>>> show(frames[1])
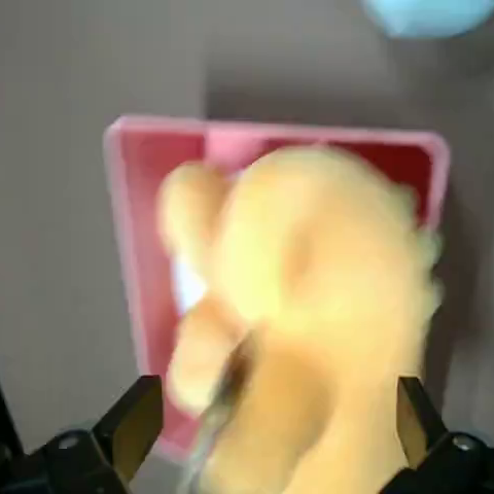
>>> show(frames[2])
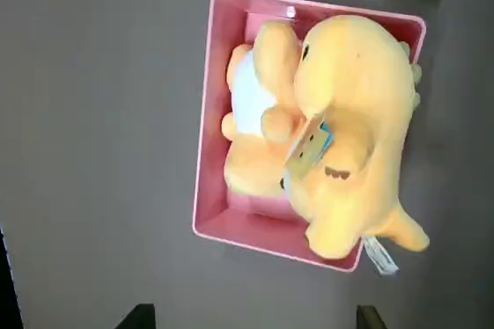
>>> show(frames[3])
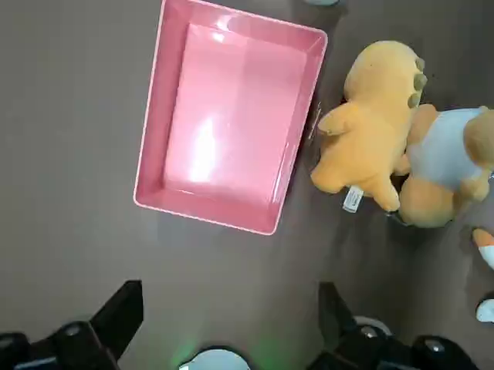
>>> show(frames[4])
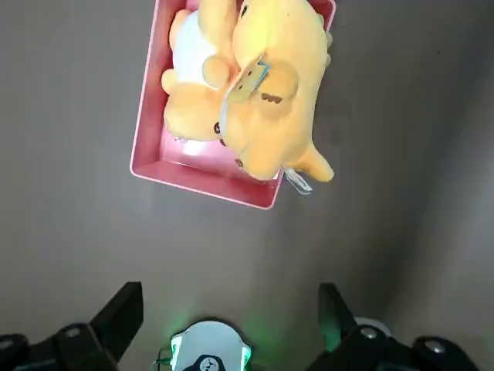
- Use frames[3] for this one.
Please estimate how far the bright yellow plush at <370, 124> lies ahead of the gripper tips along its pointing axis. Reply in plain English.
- Projected onto the approach axis, the distance from the fingertips to the bright yellow plush at <370, 124> comes to 31.0 cm.
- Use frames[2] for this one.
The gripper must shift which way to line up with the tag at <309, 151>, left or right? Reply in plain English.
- To bring the tool in line with the tag at <309, 151>, nudge it right.
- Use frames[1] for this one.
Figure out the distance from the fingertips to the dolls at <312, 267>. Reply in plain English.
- Straight-line range from the fingertips to the dolls at <312, 267>: 7.0 cm.
